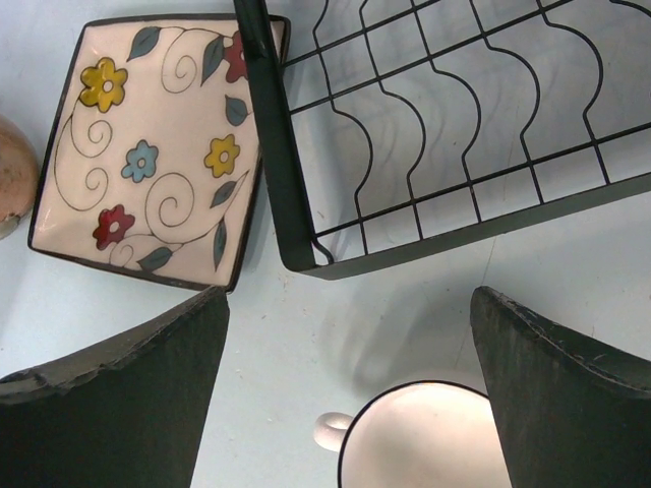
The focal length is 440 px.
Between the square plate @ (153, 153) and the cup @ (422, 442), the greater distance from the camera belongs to the square plate.
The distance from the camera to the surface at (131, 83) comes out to fifteen inches.
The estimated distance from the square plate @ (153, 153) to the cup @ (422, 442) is twelve inches.
